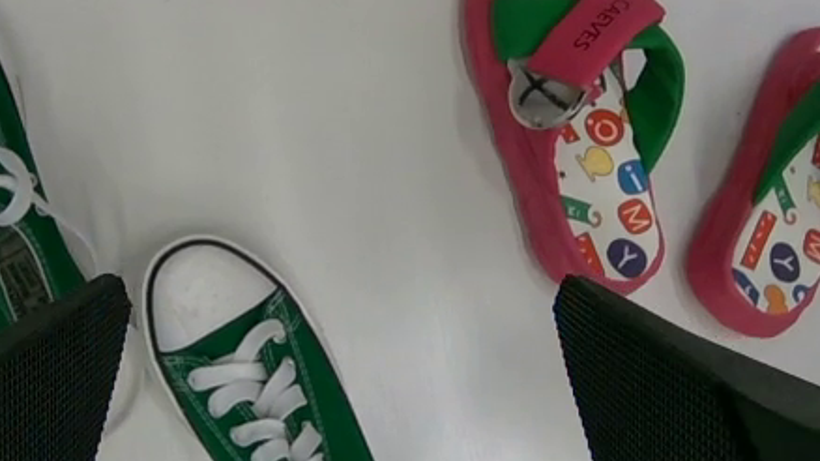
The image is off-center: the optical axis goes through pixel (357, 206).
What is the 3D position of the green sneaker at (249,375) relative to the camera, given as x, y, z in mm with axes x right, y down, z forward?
(-55, 87, 377)

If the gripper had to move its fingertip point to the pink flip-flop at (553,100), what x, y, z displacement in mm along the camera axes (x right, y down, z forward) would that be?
(118, -81, 283)

